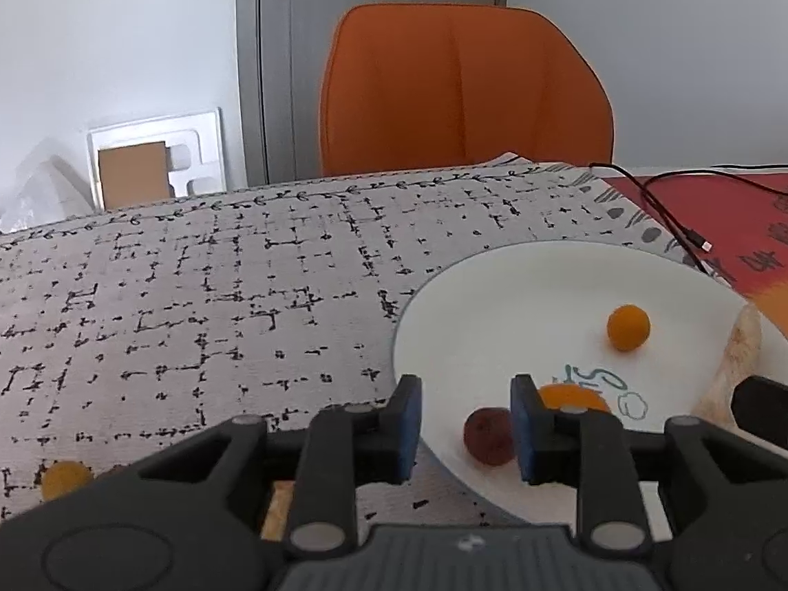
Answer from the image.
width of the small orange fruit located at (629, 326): 25 millimetres
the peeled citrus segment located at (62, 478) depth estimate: 147 millimetres
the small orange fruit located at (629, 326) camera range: 266 millimetres
